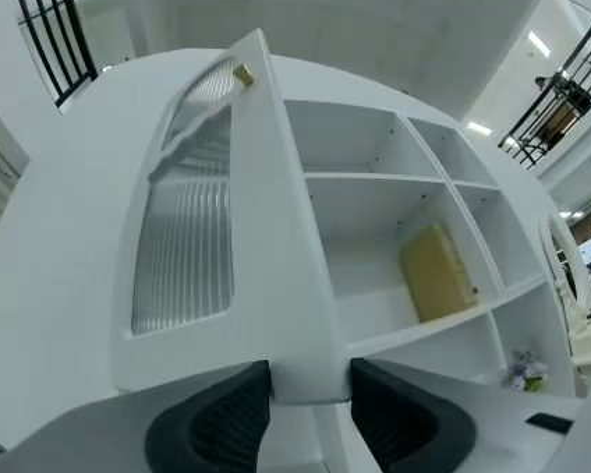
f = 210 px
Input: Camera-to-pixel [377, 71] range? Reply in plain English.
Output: I'd estimate 359.1 centimeters.
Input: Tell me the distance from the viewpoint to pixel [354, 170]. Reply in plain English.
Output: 77.2 centimeters from the camera.
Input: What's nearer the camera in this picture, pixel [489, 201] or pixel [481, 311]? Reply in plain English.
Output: Pixel [481, 311], it seems.
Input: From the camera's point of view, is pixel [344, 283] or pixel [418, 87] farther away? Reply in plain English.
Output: Farther: pixel [418, 87]
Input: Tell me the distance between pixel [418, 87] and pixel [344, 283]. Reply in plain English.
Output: roughly 537.6 centimeters
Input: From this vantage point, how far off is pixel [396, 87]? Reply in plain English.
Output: Approximately 380.8 centimeters.
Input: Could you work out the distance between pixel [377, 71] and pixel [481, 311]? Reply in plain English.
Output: Around 498.9 centimeters.
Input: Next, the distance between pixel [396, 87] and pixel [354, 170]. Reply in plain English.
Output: My estimate is 467.8 centimeters.
